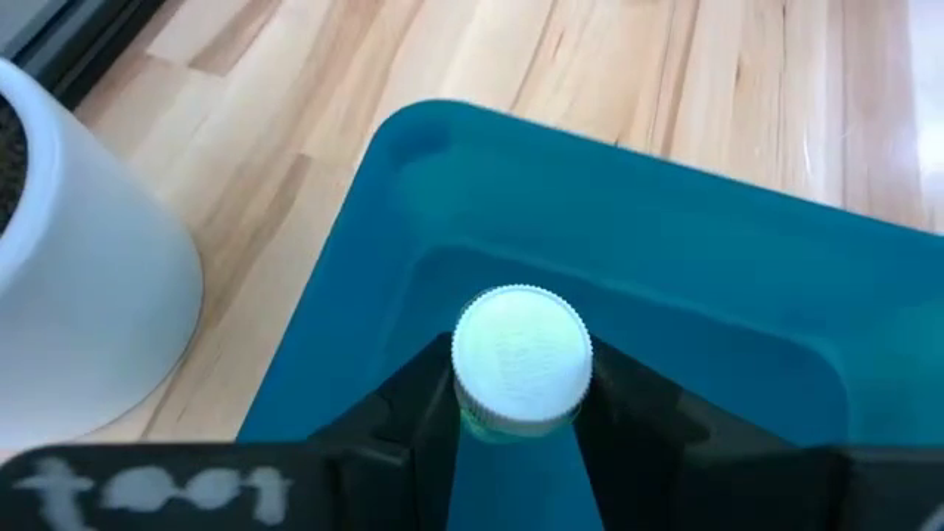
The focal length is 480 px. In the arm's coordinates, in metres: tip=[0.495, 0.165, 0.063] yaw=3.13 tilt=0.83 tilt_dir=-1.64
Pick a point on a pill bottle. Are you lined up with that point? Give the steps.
Pill bottle: at (519, 362)
Where the gripper would land if it went straight down: (519, 353)
Error right in the image: about -0.003 m
Error up in the image: about -0.008 m
Image right, in the arm's axes = (cos(yaw), sin(yaw)) = (cos(3.13), sin(3.13)) = (-1.000, 0.012)
Image up, in the arm's axes = (-sin(yaw), cos(yaw)) = (-0.012, -1.000)
Move = error right * image right + error up * image up = -0.003 * (-1.000, 0.012) + (-0.008) * (-0.012, -1.000) = (0.003, 0.008) m
New position = tip + move = (0.495, 0.165) + (0.003, 0.008) = (0.498, 0.173) m
Distance to move = sqrt(0.003^2 + 0.008^2) = 0.009 m
Lined up (within 0.02 m)? 0.009 < 0.02, so yes
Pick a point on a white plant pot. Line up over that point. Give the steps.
White plant pot: at (81, 297)
Where the gripper would land if it went straight down: (519, 353)
Error right in the image: about -0.109 m
Error up in the image: about 0.016 m
Image right, in the arm's axes = (cos(yaw), sin(yaw)) = (cos(3.13), sin(3.13)) = (-1.000, 0.012)
Image up, in the arm's axes = (-sin(yaw), cos(yaw)) = (-0.012, -1.000)
Move = error right * image right + error up * image up = -0.109 * (-1.000, 0.012) + 0.016 * (-0.012, -1.000) = (0.109, -0.017) m
New position = tip + move = (0.495, 0.165) + (0.109, -0.017) = (0.604, 0.148) m
Distance to move = sqrt(0.109^2 + (-0.017)^2) = 0.110 m
Already lined up (within 0.02 m)? 0.110 >= 0.02, so no
